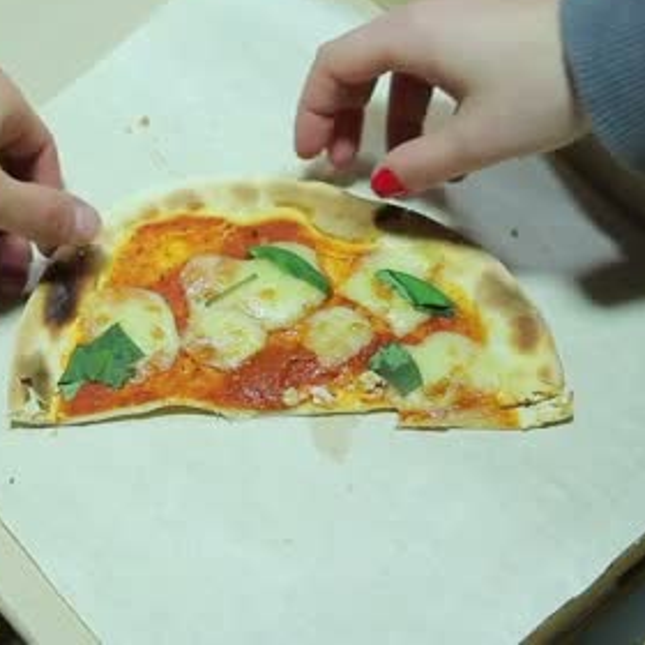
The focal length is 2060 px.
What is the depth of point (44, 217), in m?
1.017
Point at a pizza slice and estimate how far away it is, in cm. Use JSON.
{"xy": [282, 319], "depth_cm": 104.4}
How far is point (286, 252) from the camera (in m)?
1.057
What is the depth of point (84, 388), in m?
1.028
